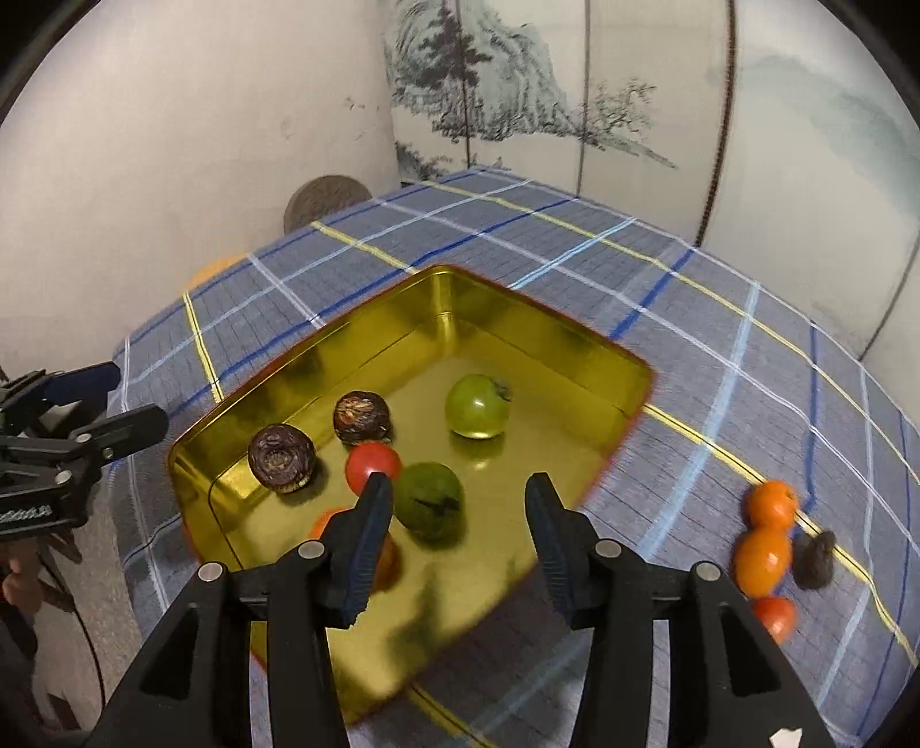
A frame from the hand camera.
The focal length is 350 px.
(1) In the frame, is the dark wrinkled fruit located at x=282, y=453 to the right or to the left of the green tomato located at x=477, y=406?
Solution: Left.
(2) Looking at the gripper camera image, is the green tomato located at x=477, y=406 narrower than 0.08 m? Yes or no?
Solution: Yes.
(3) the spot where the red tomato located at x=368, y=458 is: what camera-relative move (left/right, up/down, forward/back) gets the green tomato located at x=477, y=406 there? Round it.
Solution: Left 0.06 m; down 0.03 m; back 0.02 m.
